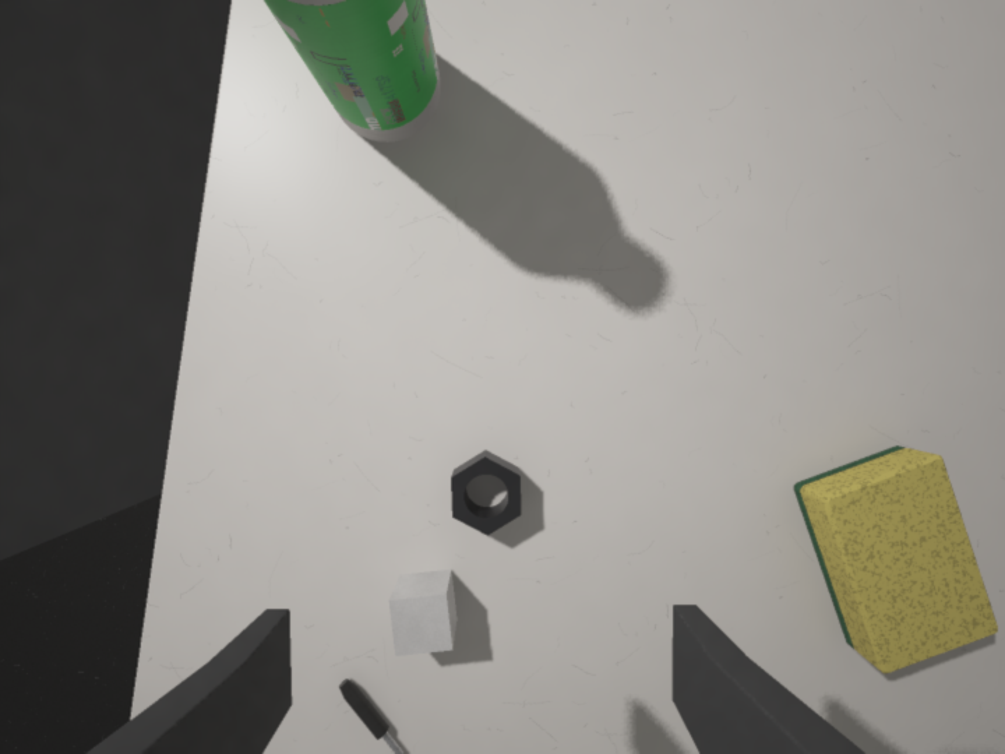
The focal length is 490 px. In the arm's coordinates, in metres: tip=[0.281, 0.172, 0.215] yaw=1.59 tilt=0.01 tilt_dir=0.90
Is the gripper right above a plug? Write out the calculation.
Plug: pixel (367, 714)
Where the gripper would land: (489, 476)
Offset right in the picture ≈ -0.073 m
Offset up in the picture ≈ -0.138 m
Picture right, in the arm's axes = (cos(yaw), sin(yaw)) = (cos(1.59), sin(1.59)) = (-0.019, 1.000)
Picture up, in the arm's axes = (-sin(yaw), cos(yaw)) = (-1.000, -0.019)
Move = offset right × picture right + offset up × picture up = -0.073 × (-0.019, 1.000) + (-0.138) × (-1.000, -0.019) = (0.139, -0.070) m
New position = tip + move = (0.281, 0.172) + (0.139, -0.070) = (0.420, 0.102) m
Length of the move = √(0.139² + (-0.070)²) = 0.156 m
Lined up (within 0.02 m)? 0.156 ≥ 0.02, so no
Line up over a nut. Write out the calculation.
Nut: pixel (479, 513)
Where the gripper would land: (489, 476)
Offset right in the picture ≈ -0.006 m
Offset up in the picture ≈ -0.017 m
Picture right, in the arm's axes = (cos(yaw), sin(yaw)) = (cos(1.59), sin(1.59)) = (-0.019, 1.000)
Picture up, in the arm's axes = (-sin(yaw), cos(yaw)) = (-1.000, -0.019)
Move = offset right × picture right + offset up × picture up = -0.006 × (-0.019, 1.000) + (-0.017) × (-1.000, -0.019) = (0.017, -0.006) m
New position = tip + move = (0.281, 0.172) + (0.017, -0.006) = (0.298, 0.166) m
Length of the move = √(0.017² + (-0.006)²) = 0.018 m
Lined up already (within 0.02 m)? 0.018 < 0.02, so yes
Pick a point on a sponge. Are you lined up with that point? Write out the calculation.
Sponge: pixel (896, 557)
Where the gripper would land: (489, 476)
Offset right in the picture ≈ 0.221 m
Offset up in the picture ≈ -0.039 m
Picture right, in the arm's axes = (cos(yaw), sin(yaw)) = (cos(1.59), sin(1.59)) = (-0.019, 1.000)
Picture up, in the arm's axes = (-sin(yaw), cos(yaw)) = (-1.000, -0.019)
Move = offset right × picture right + offset up × picture up = 0.221 × (-0.019, 1.000) + (-0.039) × (-1.000, -0.019) = (0.035, 0.222) m
New position = tip + move = (0.281, 0.172) + (0.035, 0.222) = (0.316, 0.394) m
Length of the move = √(0.035² + 0.222²) = 0.225 m
Lined up (within 0.02 m)? 0.225 ≥ 0.02, so no
